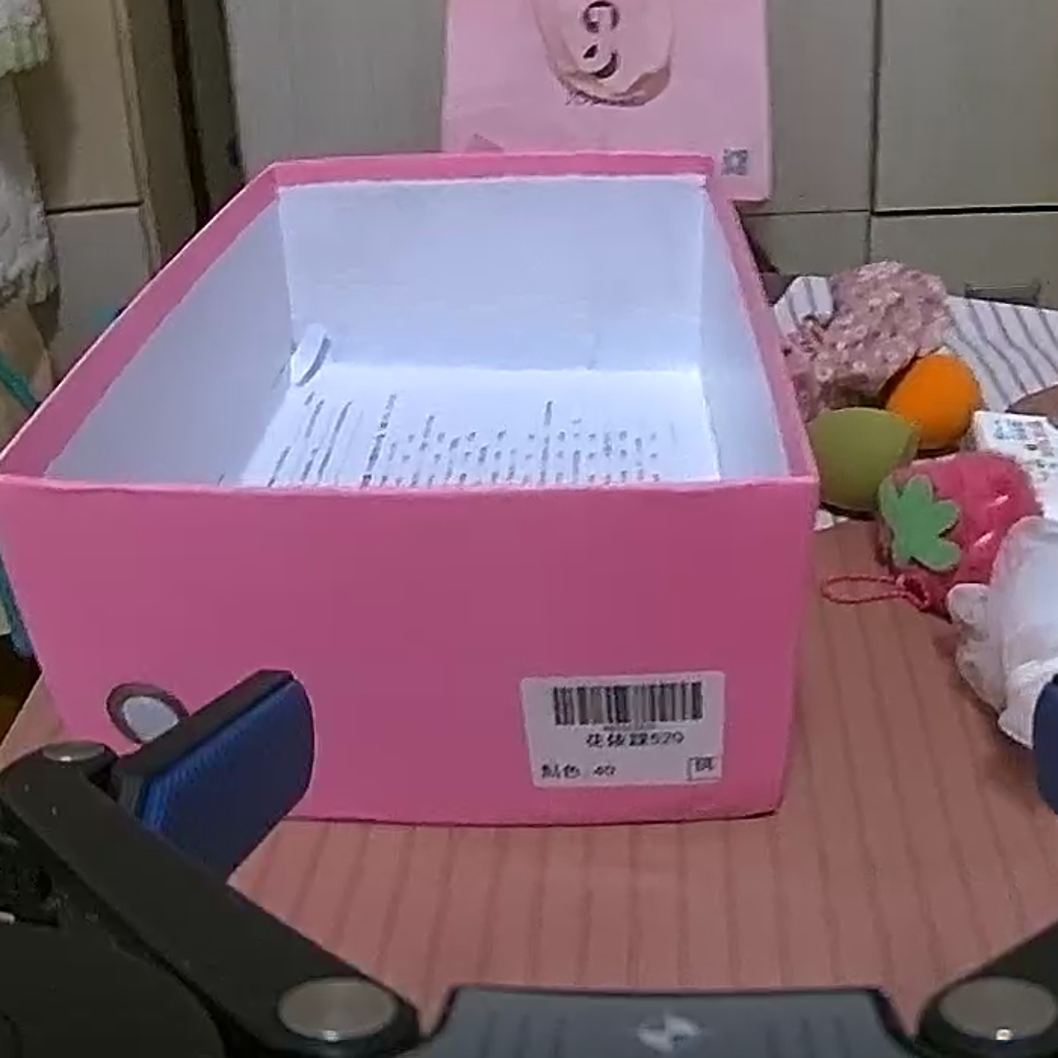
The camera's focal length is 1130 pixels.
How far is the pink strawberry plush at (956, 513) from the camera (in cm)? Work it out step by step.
Real span ≈ 5.7 cm
Edges: (890, 567), (1017, 464)
Span in pixels = sqrt((1017 - 890)^2 + (567 - 464)^2) = 164 px
Distance from the camera = focal length * real span / span in pixels = 1130 * 5.7 / 164 = 39.3 cm
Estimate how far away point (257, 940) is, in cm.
6.8
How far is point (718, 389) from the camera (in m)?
0.46
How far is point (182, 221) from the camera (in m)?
1.35
